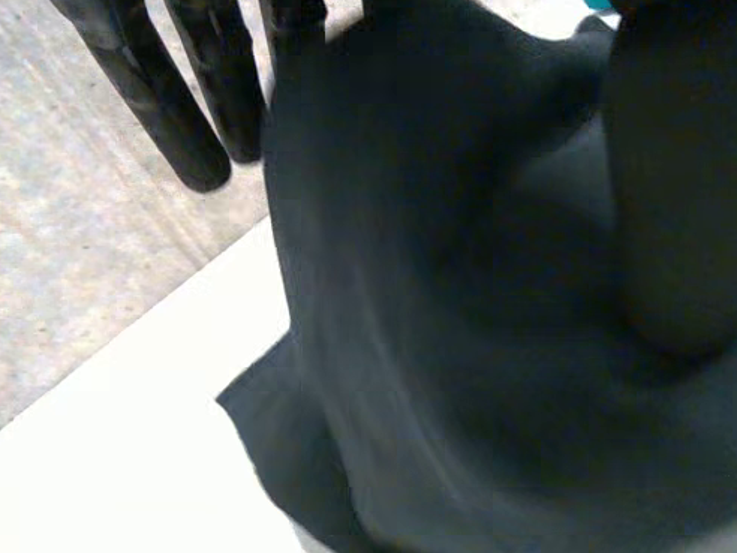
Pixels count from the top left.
The difference in camera distance, the spot at pixel (9, 417) minus the spot at pixel (104, 507), is 20.0 centimeters.
The distance from the spot at pixel (69, 101) to the spot at pixel (9, 417) is 29.8 centimeters.
With the spot at pixel (69, 101) set to zero depth, the spot at pixel (498, 8) sits at 24.7 centimeters.
The range from the camera to the spot at pixel (6, 122) is 52.6 centimeters.
In this image, the depth of the spot at pixel (219, 289) is roughly 55.7 centimeters.
Seen from the camera, the spot at pixel (5, 297) lies at a depth of 54.4 centimeters.
